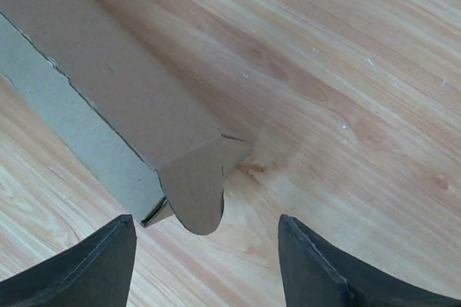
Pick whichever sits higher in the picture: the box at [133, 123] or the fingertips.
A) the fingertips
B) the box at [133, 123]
B
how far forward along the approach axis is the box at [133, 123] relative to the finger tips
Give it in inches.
1.0 inches
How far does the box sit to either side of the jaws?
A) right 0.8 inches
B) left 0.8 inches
B
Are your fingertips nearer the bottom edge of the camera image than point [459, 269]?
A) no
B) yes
A
